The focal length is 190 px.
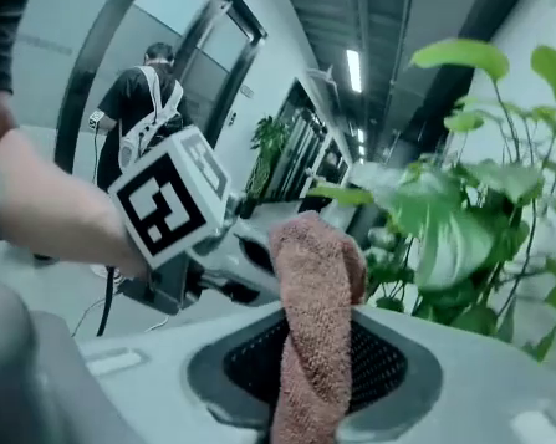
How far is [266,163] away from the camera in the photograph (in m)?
2.922

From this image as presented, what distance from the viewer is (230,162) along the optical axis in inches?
109.38

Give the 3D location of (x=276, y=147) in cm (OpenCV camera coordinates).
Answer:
(-4.3, -109.0, 266.1)

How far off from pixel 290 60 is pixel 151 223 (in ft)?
11.476

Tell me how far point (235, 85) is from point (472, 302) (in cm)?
278.0

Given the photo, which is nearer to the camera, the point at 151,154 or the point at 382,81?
the point at 151,154

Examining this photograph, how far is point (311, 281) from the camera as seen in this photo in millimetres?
89

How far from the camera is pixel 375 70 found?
2.285 metres

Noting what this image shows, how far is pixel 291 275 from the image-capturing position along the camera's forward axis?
98mm

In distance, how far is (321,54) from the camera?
8.530ft

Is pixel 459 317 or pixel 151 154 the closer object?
pixel 151 154

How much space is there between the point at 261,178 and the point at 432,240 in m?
2.998

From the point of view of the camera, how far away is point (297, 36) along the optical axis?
222.0cm

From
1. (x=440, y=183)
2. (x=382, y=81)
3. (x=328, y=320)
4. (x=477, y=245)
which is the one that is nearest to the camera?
(x=328, y=320)

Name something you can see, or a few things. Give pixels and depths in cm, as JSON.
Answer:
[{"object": "brown terry cloth", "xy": [315, 343], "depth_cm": 7.0}]

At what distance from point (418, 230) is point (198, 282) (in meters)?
0.211

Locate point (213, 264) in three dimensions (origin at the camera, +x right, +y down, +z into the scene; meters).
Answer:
(-0.048, 0.031, 0.139)

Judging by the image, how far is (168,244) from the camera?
12.3cm
